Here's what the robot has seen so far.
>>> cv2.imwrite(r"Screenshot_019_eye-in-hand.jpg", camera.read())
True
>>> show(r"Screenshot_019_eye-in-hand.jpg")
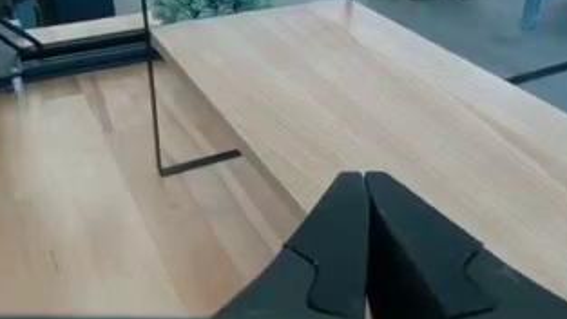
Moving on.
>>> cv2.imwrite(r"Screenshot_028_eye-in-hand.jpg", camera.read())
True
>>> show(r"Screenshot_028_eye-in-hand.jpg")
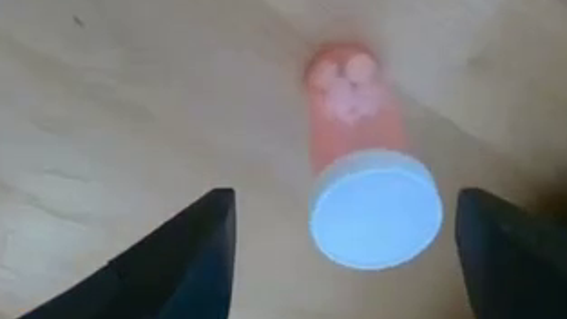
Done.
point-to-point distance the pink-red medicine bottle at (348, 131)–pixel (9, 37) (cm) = 10.2
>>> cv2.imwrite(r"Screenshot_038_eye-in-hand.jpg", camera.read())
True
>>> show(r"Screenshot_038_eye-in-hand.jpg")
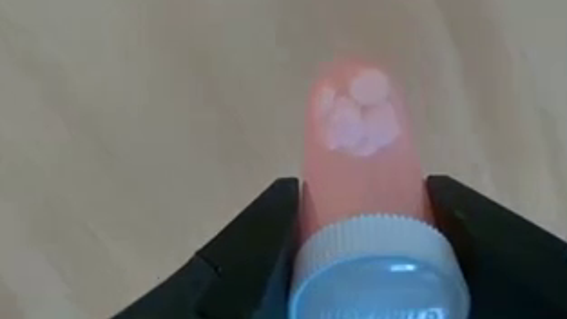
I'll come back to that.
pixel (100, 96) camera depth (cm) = 15.6
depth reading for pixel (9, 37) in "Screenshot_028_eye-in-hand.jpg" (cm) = 16.4
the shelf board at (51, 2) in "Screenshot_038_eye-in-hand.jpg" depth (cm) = 14.8
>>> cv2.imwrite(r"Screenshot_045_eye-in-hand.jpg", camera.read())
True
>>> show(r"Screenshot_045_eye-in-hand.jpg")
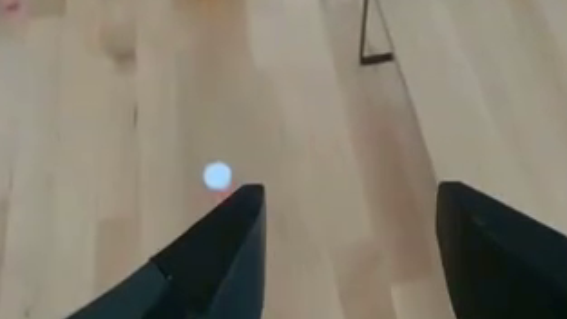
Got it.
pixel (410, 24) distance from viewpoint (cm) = 53.3
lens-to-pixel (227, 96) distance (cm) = 69.3
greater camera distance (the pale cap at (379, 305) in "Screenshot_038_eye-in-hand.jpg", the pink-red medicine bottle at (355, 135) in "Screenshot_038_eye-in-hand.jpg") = pink-red medicine bottle
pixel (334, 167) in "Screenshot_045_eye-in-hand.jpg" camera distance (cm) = 63.9
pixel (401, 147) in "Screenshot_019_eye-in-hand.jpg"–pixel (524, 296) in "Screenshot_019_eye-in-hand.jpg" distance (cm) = 26.8
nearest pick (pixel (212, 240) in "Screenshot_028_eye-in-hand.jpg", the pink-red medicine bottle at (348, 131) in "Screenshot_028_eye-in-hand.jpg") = pixel (212, 240) in "Screenshot_028_eye-in-hand.jpg"
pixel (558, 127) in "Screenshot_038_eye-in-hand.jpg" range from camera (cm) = 15.7
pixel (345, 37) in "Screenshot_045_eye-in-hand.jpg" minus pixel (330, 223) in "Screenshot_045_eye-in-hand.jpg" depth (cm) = 11.3
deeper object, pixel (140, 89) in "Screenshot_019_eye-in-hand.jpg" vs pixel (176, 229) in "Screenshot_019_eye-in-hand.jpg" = pixel (140, 89) in "Screenshot_019_eye-in-hand.jpg"
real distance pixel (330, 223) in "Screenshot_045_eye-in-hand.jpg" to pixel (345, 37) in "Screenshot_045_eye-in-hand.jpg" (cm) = 25.0
